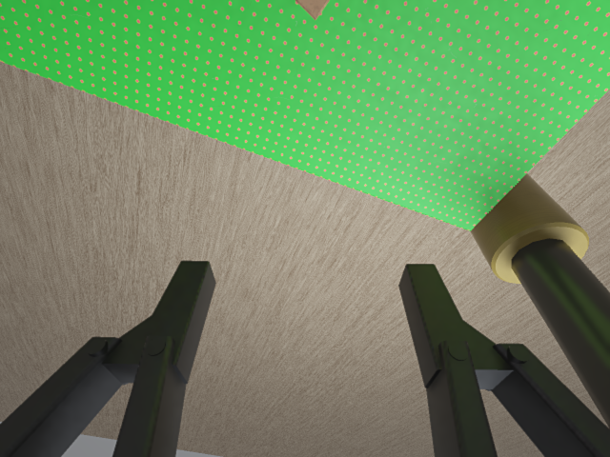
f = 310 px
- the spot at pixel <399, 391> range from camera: 2.15 m.
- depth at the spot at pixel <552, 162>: 1.00 m.
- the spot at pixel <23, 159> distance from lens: 1.09 m.
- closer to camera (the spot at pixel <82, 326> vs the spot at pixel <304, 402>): The spot at pixel <82, 326>.
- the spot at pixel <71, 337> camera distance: 1.88 m.
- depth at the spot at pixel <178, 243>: 1.32 m.
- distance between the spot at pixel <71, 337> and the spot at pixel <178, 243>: 1.21 m.
